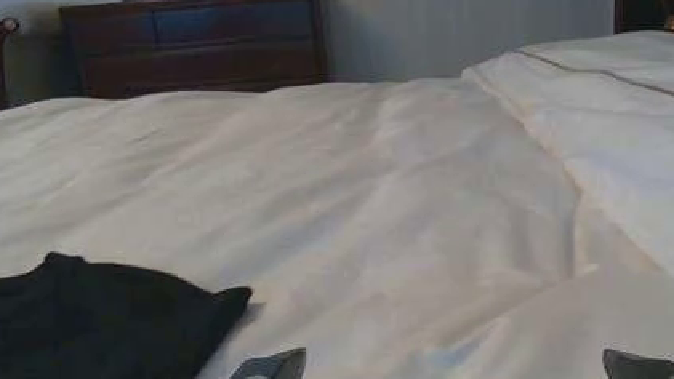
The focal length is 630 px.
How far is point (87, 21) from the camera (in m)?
2.79
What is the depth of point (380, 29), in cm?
338.3
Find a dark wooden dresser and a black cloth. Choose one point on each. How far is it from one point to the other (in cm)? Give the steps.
Dark wooden dresser: pixel (247, 40), depth ≈ 287.0 cm
Black cloth: pixel (47, 363), depth ≈ 38.0 cm
Difference across the image ≈ 107.8 cm
Depth difference = 287.0 - 38.0 = 249.0 cm
Total distance = √(difference across the image² + depth difference²) = √(107.8² + 249.0²) = 271.3 cm
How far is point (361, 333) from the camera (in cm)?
40.3
